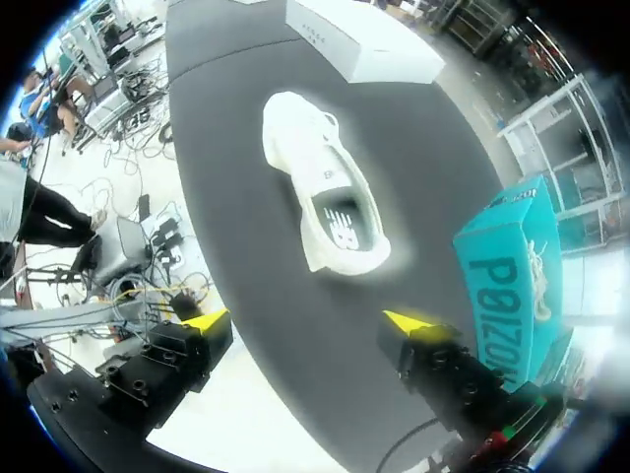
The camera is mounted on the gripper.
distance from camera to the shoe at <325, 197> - 21.7 centimetres
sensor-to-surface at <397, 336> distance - 7.4 centimetres
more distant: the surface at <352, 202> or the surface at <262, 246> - the surface at <262, 246>
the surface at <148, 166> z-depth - 99.8 centimetres
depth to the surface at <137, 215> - 93.1 centimetres
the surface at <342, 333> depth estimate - 27.9 centimetres
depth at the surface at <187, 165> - 28.4 centimetres
